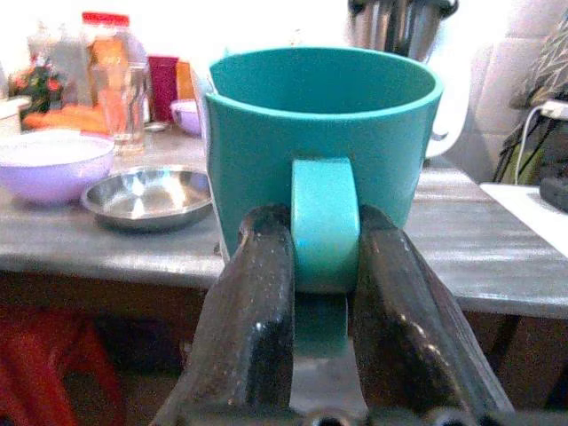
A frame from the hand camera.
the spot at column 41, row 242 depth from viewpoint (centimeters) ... 37
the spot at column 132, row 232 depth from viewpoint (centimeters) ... 39
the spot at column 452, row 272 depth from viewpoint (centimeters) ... 35
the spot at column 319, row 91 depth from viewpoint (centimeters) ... 15
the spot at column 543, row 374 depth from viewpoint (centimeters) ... 36
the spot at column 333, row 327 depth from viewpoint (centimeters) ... 9
